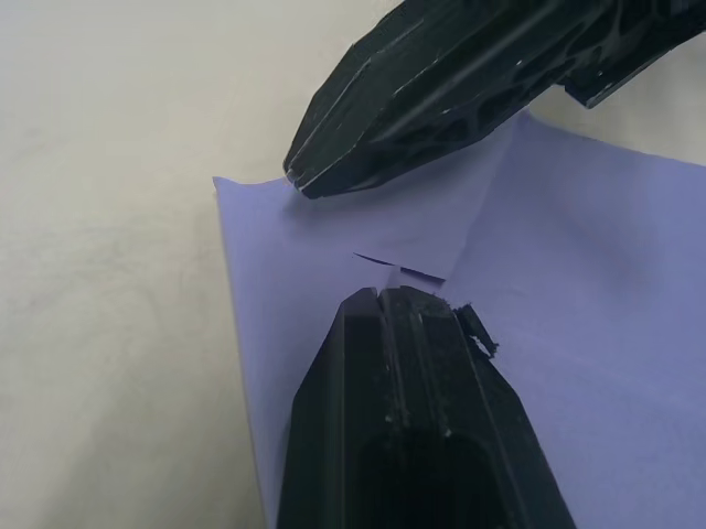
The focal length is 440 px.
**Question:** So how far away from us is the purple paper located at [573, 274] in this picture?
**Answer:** 4.2 in

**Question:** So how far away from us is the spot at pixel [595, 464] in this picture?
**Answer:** 3.2 in

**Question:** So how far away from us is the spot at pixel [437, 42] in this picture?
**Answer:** 3.1 in

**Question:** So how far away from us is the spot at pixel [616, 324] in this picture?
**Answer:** 3.9 in

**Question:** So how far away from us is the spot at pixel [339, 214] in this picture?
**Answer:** 4.3 in

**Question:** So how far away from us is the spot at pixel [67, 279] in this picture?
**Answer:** 4.0 in

